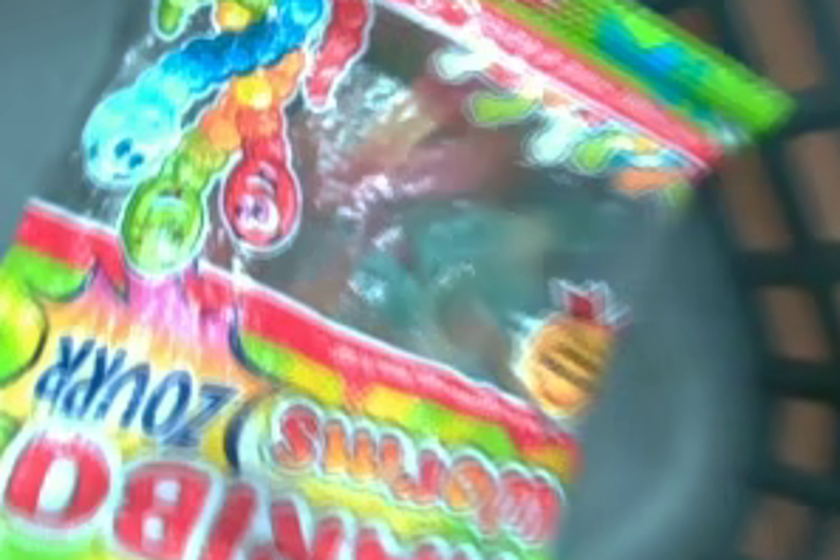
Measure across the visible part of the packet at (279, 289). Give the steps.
True size ≈ 12.0 cm
Endpoints: (44, 190), (578, 416)
Size in the image = √((578 − 44)² + (416 − 190)²) = 580 px
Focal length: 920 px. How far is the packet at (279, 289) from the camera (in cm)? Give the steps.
Depth = focal length × true size / size in the image = 920 × 12.0 / 580 = 19.0 cm
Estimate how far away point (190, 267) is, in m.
0.180
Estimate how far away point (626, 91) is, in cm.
20.3
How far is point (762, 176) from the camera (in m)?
0.207
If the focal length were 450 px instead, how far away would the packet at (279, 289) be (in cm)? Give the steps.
Depth = focal length × true size / size in the image = 450 × 12.0 / 580 = 9.3 cm
